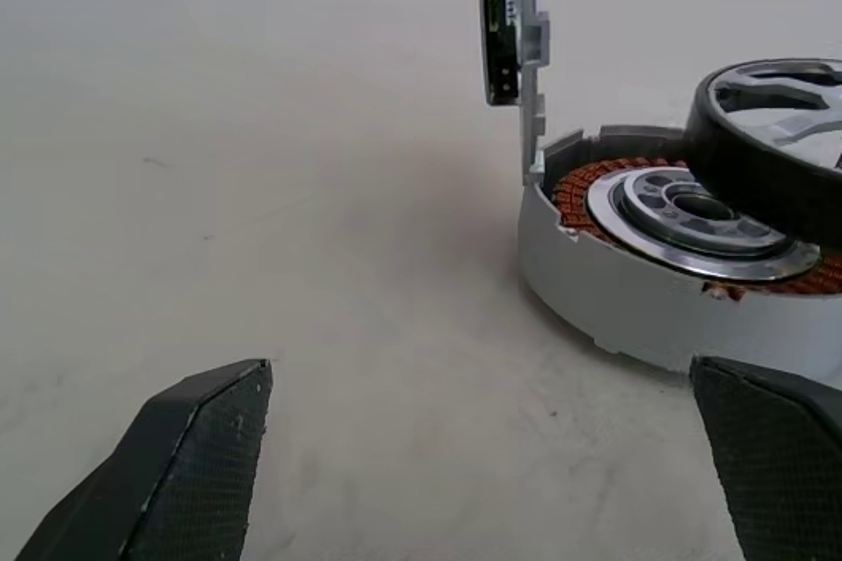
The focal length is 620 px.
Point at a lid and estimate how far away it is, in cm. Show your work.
Pixel: (513, 26)
Opposite edges: (485, 60), (548, 59)
Apparent size = sqrt((548 - 485)^2 + (60 - 59)^2) = 63 px
True size ≈ 1.4 cm
Depth = focal length * true size / apparent size = 620 * 1.4 / 63 = 13.8 cm
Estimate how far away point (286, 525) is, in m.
0.112
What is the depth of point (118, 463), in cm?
6.5
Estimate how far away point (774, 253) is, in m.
0.151
